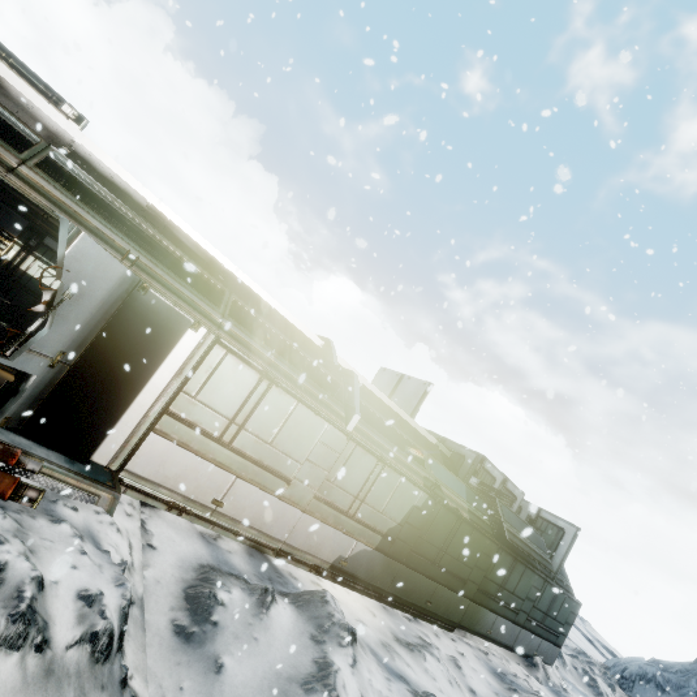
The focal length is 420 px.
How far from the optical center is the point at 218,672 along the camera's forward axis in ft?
15.0

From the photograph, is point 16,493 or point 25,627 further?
point 16,493

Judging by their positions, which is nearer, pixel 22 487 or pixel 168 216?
pixel 22 487

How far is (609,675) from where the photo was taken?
25.2m

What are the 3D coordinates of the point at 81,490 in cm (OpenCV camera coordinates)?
(-364, 194, 546)

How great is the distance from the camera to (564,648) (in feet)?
80.3

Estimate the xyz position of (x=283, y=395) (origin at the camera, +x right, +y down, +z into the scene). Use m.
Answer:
(-1.25, 0.90, 7.80)

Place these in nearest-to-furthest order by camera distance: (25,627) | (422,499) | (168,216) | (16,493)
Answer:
(25,627) → (16,493) → (168,216) → (422,499)

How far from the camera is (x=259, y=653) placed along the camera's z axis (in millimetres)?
5109

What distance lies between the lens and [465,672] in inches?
390

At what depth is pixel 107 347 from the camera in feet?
20.1

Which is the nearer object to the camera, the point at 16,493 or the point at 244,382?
the point at 16,493

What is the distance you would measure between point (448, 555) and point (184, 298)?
31.6 feet

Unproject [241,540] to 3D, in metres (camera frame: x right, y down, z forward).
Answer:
(-2.05, 3.65, 7.81)

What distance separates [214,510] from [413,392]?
495 inches

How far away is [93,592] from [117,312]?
12.8ft

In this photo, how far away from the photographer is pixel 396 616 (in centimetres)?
1020

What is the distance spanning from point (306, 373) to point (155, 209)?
738 cm

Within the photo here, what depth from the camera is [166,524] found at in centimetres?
652

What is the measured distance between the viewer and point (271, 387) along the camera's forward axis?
7.64m

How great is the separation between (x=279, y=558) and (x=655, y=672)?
95.3 ft

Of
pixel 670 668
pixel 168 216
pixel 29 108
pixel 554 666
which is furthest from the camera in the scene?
pixel 670 668

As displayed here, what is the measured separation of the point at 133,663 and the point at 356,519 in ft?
18.9
